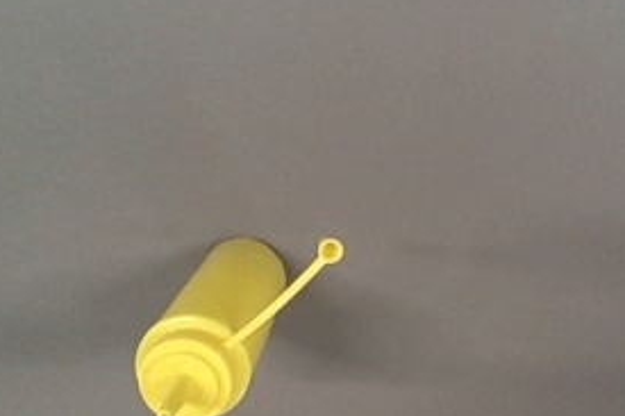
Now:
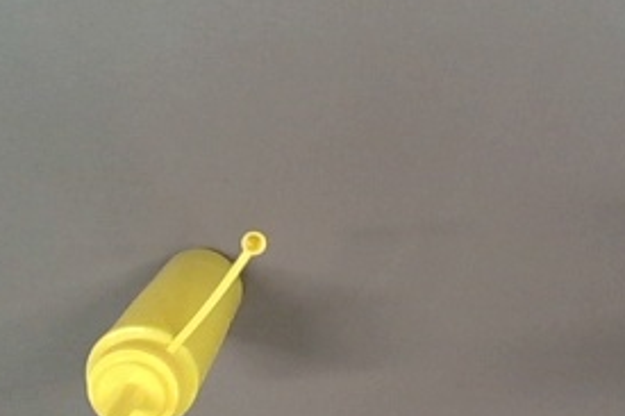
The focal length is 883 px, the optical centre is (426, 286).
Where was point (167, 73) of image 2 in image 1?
[247, 58]
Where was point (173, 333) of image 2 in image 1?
[233, 329]
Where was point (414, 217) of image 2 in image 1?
[470, 239]
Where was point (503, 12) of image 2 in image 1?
[593, 50]
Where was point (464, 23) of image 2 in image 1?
[553, 56]
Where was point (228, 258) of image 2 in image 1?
[279, 254]
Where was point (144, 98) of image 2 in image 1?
[219, 80]
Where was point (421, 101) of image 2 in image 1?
[497, 125]
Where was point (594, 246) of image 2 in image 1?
out of view
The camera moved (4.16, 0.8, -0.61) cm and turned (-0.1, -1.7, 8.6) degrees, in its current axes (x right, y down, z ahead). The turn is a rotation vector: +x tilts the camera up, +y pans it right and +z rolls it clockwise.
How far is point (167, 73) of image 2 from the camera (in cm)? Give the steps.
In image 1: (247, 58)
Lens distortion: small
Without the rotation = (247, 58) rotated by (0.1, 1.7, -8.6) degrees = (242, 85)
Parallax in x = 242 − 167 = 75 px
Pixels from centre = 242 − 426 = -184 px
Depth = (focal length × move right − pixels from centre × move ahead) / parallax = (883 × 4.16 − (-184) × (-0.61)) / 75 = (3673.28 − 112.24) / 75 = 3561.04 / 75 = 47.5 cm
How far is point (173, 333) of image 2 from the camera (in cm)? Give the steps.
In image 1: (233, 329)
Lens distortion: small
Without the rotation = (233, 329) rotated by (0.1, 1.7, -8.6) degrees = (269, 353)
Parallax in x = 269 − 173 = 96 px
Pixels from centre = 269 − 426 = -157 px
Depth = (focal length × move right − pixels from centre × move ahead) / parallax = (883 × 4.16 − (-157) × (-0.61)) / 96 = (3673.28 − 95.77) / 96 = 3577.51 / 96 = 37.3 cm
